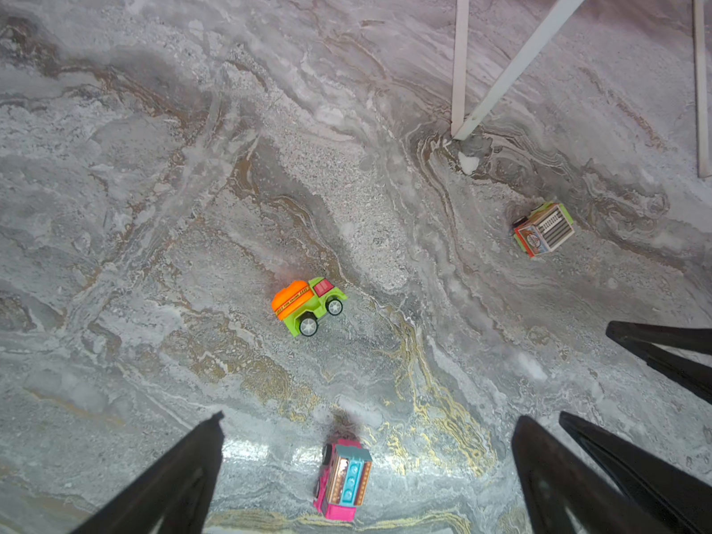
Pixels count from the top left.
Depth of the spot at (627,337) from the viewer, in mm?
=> 180 mm
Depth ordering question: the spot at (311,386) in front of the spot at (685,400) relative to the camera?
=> yes
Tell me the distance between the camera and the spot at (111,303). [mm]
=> 222 mm
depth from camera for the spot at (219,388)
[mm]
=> 227 mm
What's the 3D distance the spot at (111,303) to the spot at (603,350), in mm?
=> 413 mm
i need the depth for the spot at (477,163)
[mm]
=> 271 mm
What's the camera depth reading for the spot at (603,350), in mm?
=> 272 mm
